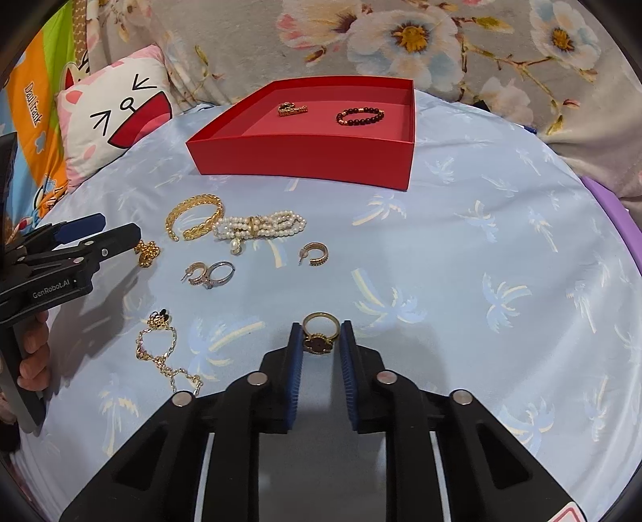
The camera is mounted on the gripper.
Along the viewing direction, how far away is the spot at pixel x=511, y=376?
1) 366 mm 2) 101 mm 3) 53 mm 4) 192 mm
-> 2)
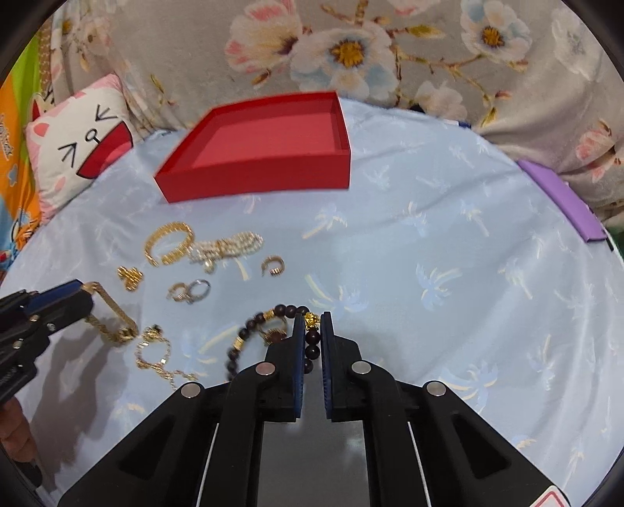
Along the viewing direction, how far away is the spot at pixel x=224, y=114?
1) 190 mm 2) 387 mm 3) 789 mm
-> 2)
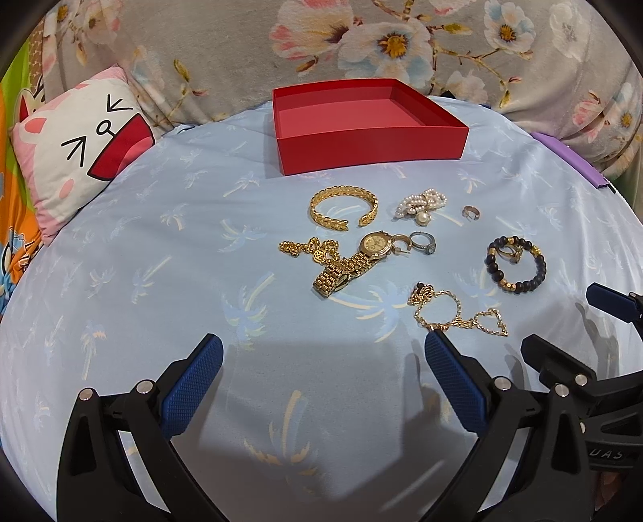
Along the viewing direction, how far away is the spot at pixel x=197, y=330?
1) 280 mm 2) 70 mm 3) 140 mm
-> 3)
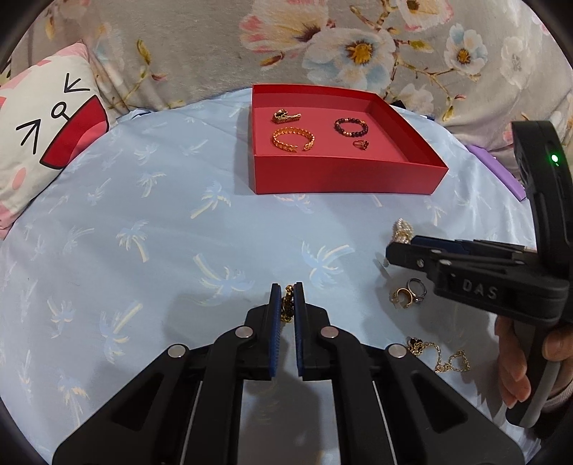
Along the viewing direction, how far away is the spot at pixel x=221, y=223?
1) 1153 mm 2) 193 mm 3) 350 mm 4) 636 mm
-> 2)
